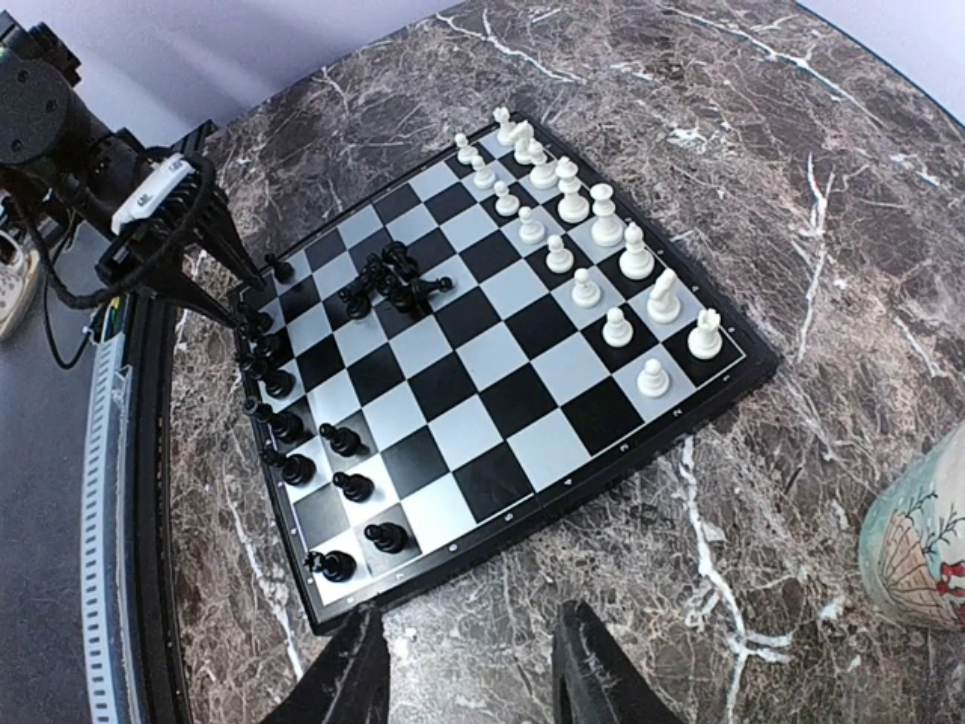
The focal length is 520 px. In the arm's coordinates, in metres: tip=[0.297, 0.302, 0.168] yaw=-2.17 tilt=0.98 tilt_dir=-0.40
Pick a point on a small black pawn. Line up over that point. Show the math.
Small black pawn: pixel (386, 536)
Where the gripper would land: (565, 620)
Error right in the image ≈ -0.085 m
Error up in the image ≈ 0.044 m
Image right, in the arm's axes = (cos(yaw), sin(yaw)) = (cos(-2.17), sin(-2.17)) = (-0.564, -0.826)
Image up, in the arm's axes = (-sin(yaw), cos(yaw)) = (0.826, -0.564)
Move = error right × image right + error up × image up = -0.085 × (-0.564, -0.826) + 0.044 × (0.826, -0.564) = (0.084, 0.045) m
Target = tip + move = (0.297, 0.302) + (0.084, 0.045) = (0.381, 0.347) m
Length of the move = √(0.084² + 0.045²) = 0.095 m
Lined up already (within 0.02 m)? 0.095 ≥ 0.02, so no
